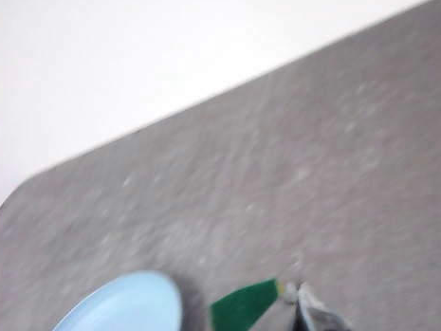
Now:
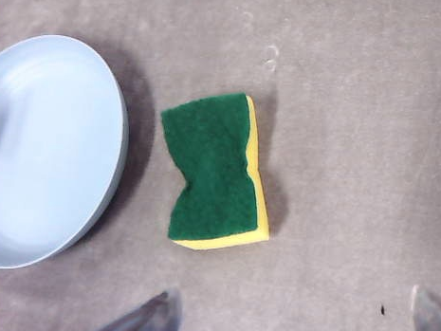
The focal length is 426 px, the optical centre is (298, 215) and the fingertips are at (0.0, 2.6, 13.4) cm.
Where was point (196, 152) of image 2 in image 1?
[236, 326]
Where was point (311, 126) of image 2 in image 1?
[331, 301]
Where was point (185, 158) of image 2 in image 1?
out of view
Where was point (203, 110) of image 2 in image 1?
[241, 296]
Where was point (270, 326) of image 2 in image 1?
out of view
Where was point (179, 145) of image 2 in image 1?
[223, 325]
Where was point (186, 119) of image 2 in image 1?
[228, 306]
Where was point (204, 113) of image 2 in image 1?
[242, 298]
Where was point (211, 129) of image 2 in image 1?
[247, 308]
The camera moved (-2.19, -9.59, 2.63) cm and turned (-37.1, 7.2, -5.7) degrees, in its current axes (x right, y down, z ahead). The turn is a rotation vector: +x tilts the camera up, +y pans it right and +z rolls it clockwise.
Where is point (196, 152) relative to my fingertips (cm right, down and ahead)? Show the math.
In image 1: (236, 326)
Lens distortion: small
Corrected for the turn = (236, 326) rotated by (37.1, -7.2, 5.7) degrees = (176, 27)
Shift in y = 27 - 152 = -125 px
Pixels from centre = 27 - 215 = -188 px
Depth = (focal length × move down - pixels from centre × move ahead) / shift = (426 × (-9.59) - (-188) × 2.63) / (-125) = (-4085.34 - (-494.44)) / (-125) = -3590.9 / (-125) = 28.7 cm
Right of the camera = (x - centre x) × depth / focal length = (196 - 298) × 28.7 / 426 = -6.9 cm
Down from the camera = (y - centre y) × depth / focal length = (152 - 215) × 28.7 / 426 = -4.2 cm
From the fingertips = (right, down, depth) - fingertips = (-6.9, -4.2, 28.7) - (0.0, 2.6, 13.4) = (-6.9, -6.8, 15.3) cm
Between the fingers? no
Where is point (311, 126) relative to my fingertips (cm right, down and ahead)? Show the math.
In image 1: (331, 301)
Lens distortion: small
Corrected for the turn = (331, 301) rotated by (37.1, -7.2, 5.7) degrees = (282, 11)
Shift in y = 11 - 126 = -115 px
Pixels from centre = 11 - 215 = -204 px
Depth = (focal length × move down - pixels from centre × move ahead) / shift = (426 × (-9.59) - (-204) × 2.63) / (-115) = (-4085.34 - (-536.52)) / (-115) = -3548.82 / (-115) = 30.9 cm
Right of the camera = (x - centre x) × depth / focal length = (311 - 298) × 30.9 / 426 = 0.9 cm
Down from the camera = (y - centre y) × depth / focal length = (126 - 215) × 30.9 / 426 = -6.5 cm
From the fingertips = (right, down, depth) - fingertips = (0.9, -6.5, 30.9) - (0.0, 2.6, 13.4) = (0.9, -9.1, 17.5) cm
Between the fingers? no
